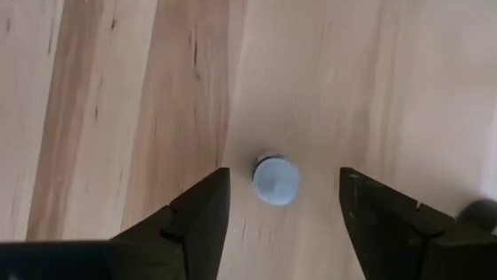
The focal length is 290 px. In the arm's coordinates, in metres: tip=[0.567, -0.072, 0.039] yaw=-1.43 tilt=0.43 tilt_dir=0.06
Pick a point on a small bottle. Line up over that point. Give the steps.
Small bottle: at (276, 180)
Going straight down, the gripper lands at: (287, 178)
Offset right in the image ≈ -0.005 m
Offset up in the image ≈ 0.000 m
Image right, in the arm's axes = (cos(yaw), sin(yaw)) = (cos(-1.43), sin(-1.43)) = (0.140, -0.990)
Image up, in the arm's axes = (-sin(yaw), cos(yaw)) = (0.990, 0.140)
Move = offset right * image right + offset up * image up = -0.005 * (0.140, -0.990) + 0.000 * (0.990, 0.140) = (-0.001, 0.005) m
Target = tip + move = (0.567, -0.072) + (-0.001, 0.005) = (0.566, -0.067) m
Distance to move = sqrt((-0.001)^2 + 0.005^2) = 0.005 m
Lined up already (within 0.02 m)? 0.005 < 0.02, so yes
